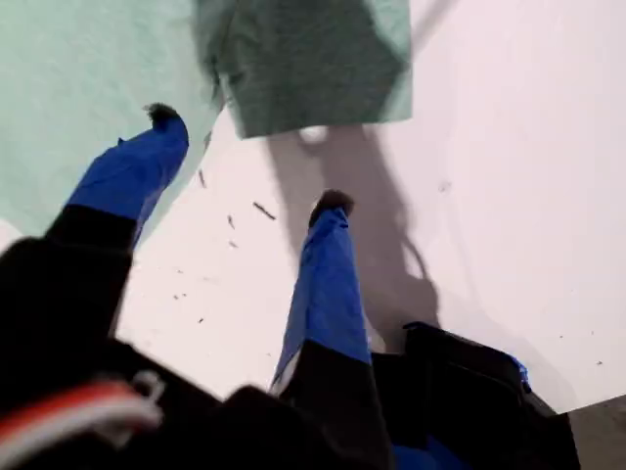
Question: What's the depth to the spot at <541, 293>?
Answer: 0.262 metres

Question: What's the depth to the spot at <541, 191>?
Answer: 0.229 metres

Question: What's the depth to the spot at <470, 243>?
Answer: 0.254 metres

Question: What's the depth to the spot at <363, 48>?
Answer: 0.208 metres

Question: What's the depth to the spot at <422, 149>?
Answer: 0.229 metres

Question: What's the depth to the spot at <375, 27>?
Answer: 0.202 metres

